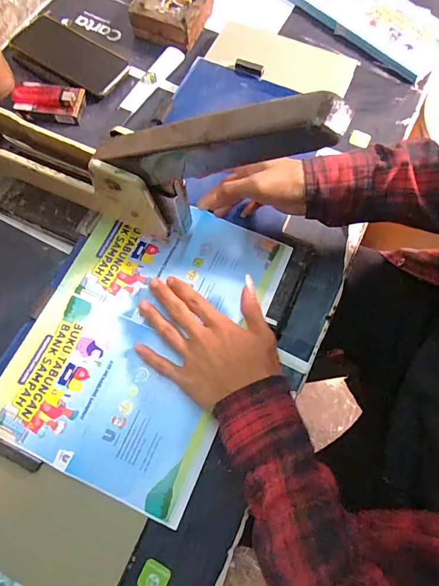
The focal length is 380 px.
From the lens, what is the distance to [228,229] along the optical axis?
444mm

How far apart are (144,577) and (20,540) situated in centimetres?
11.6

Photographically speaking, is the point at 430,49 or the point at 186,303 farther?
the point at 430,49

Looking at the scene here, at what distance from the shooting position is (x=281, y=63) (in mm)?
577

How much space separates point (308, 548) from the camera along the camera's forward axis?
10.52 inches

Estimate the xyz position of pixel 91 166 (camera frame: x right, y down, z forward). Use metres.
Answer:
(-0.110, -0.109, 0.323)

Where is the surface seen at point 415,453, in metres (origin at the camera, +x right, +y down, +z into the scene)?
(0.252, 0.205, 0.503)

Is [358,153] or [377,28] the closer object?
[358,153]

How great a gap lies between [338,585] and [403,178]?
1.012 feet

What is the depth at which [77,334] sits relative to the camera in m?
0.41

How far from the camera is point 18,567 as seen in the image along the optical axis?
0.34m

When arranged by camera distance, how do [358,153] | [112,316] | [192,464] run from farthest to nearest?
[112,316] → [192,464] → [358,153]

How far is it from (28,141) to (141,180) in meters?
0.23

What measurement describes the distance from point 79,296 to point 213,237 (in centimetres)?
16.2

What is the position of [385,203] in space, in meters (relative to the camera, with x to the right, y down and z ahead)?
(0.153, -0.083, 0.347)

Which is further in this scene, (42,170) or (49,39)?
(49,39)

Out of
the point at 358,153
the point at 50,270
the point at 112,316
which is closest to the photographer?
the point at 358,153

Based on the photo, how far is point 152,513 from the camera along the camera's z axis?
1.181 feet

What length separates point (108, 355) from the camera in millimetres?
397

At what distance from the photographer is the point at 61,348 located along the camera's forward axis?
0.40m

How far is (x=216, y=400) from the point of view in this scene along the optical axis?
34.1cm

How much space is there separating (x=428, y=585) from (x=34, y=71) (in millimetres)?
755

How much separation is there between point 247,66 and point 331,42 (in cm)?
16.8
